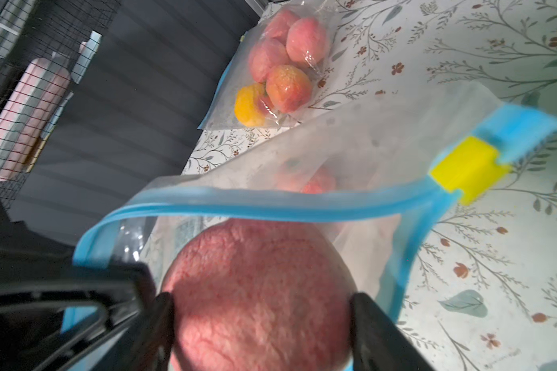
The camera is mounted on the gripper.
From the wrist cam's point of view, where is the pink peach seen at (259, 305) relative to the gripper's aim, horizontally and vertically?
0.3 cm to the left, then 1.3 cm up
